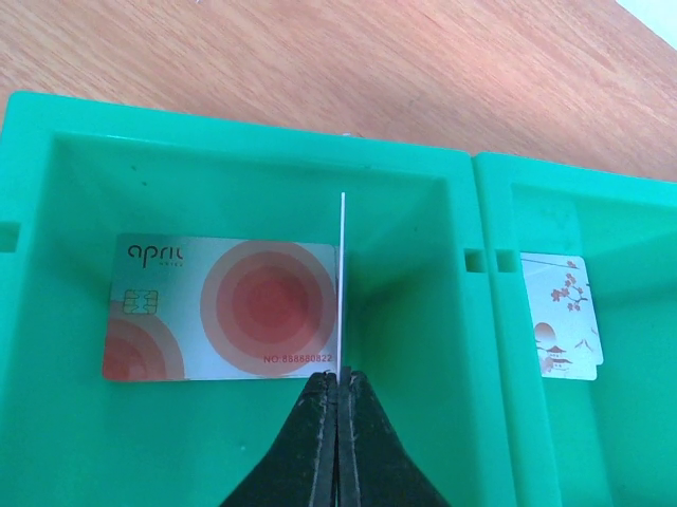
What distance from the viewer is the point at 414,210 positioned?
13.9 centimetres

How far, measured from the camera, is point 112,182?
11.7cm

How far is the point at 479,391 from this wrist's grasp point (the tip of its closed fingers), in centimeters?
3.7

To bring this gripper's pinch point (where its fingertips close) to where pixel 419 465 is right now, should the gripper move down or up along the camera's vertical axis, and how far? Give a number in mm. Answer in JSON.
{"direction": "down", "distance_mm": 32}

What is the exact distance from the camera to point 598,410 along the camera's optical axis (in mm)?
201

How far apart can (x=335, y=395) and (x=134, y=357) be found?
0.097 metres

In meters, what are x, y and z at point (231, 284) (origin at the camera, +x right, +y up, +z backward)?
(-0.041, -0.013, -0.162)

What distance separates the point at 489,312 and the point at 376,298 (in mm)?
61

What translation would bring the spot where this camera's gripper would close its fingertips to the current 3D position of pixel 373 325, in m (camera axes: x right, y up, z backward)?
(0.015, 0.003, -0.073)

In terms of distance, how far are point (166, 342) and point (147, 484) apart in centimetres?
4.8

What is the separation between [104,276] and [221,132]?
0.074 m

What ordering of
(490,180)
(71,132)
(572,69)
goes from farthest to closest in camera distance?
(572,69)
(490,180)
(71,132)

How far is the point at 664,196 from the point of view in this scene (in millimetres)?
149

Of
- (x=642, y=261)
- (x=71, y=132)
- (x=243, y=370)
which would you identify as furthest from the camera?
(x=642, y=261)

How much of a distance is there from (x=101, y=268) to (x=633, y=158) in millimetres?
314

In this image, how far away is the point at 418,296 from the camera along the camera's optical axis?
0.440 ft

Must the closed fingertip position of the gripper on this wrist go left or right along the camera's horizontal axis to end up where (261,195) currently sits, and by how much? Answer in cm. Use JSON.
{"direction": "left", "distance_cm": 2.4}

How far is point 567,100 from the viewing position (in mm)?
269

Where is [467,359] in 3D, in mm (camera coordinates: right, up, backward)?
(34, -28, -108)

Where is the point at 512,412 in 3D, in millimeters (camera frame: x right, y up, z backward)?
(45, -41, -105)

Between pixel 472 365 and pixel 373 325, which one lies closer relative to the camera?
pixel 472 365

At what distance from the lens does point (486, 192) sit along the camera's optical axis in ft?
0.401

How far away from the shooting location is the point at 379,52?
23.3 centimetres

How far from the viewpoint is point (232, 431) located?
0.155m

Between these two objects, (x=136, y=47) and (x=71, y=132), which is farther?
(x=136, y=47)

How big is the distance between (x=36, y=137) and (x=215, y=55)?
0.428 feet
